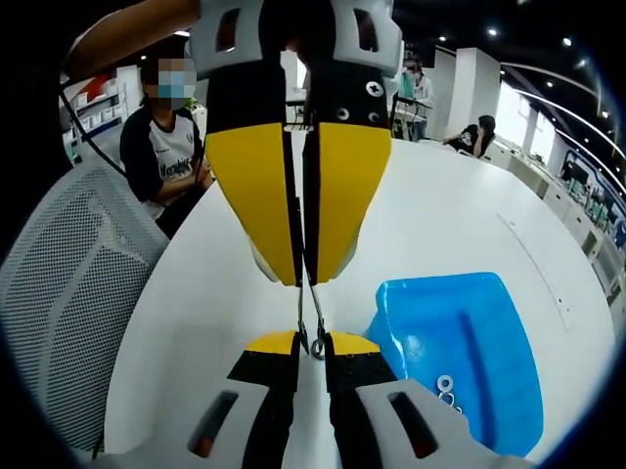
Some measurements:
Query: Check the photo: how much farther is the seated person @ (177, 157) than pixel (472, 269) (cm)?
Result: The camera's distance to the seated person @ (177, 157) is greater than its distance to pixel (472, 269) by 40.7 cm.
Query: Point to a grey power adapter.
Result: I can't see the grey power adapter here.
